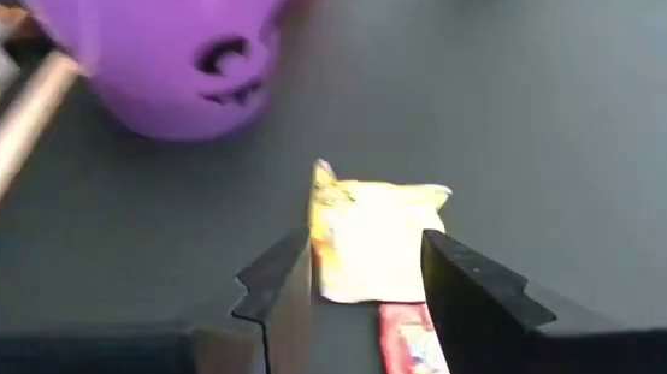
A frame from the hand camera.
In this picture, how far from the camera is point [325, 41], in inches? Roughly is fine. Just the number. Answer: 12
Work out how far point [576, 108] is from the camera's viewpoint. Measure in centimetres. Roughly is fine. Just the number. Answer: 30
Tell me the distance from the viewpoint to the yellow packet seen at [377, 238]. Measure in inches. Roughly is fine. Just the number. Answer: 8
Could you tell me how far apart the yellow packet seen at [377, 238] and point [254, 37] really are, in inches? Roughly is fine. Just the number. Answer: 5
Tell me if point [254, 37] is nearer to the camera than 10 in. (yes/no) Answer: yes
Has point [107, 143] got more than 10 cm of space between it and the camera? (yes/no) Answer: yes
